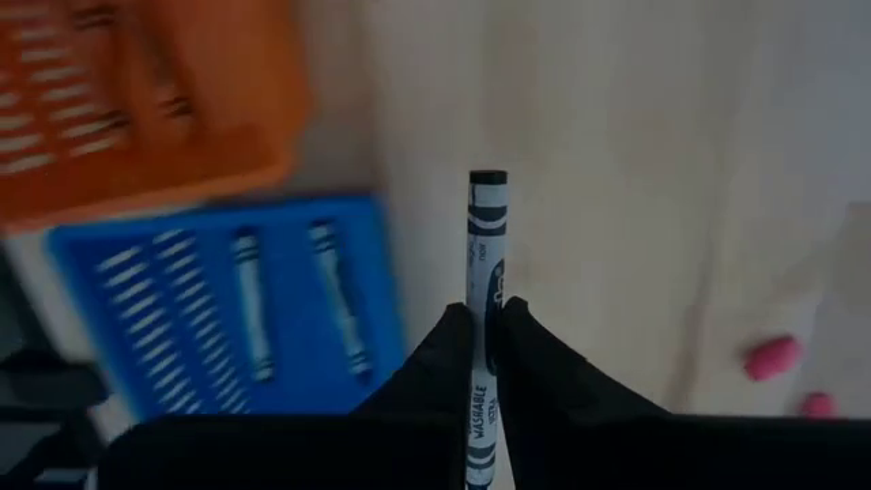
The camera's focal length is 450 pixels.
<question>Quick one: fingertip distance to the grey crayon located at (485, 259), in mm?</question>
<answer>approx. 20 mm</answer>
